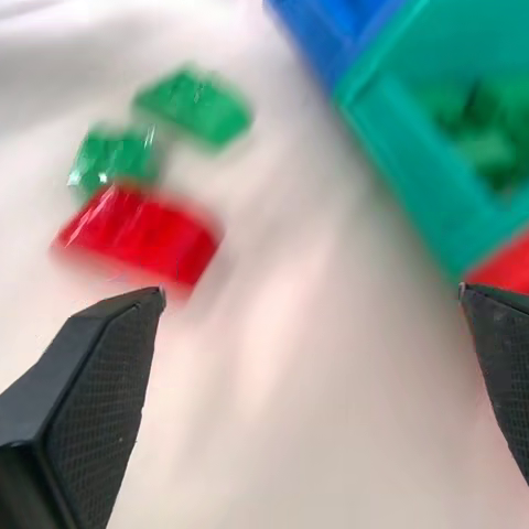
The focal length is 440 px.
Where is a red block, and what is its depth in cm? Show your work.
Pixel: (143, 231)
Opposite edges: (81, 211), (213, 255)
Apparent size = √((213 − 81)² + (255 − 211)²) = 139 px
Actual size ≈ 5.6 cm
Distance = focal length × actual size / apparent size = 440 × 5.6 / 139 = 17.7 cm
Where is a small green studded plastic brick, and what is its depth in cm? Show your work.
Pixel: (191, 99)
Opposite edges: (158, 82), (246, 128)
Apparent size = √((246 − 158)² + (128 − 82)²) = 99 px
Actual size ≈ 5.5 cm
Distance = focal length × actual size / apparent size = 440 × 5.5 / 99 = 24.4 cm
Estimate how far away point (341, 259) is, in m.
0.19
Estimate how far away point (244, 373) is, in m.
0.16
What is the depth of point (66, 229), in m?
0.17
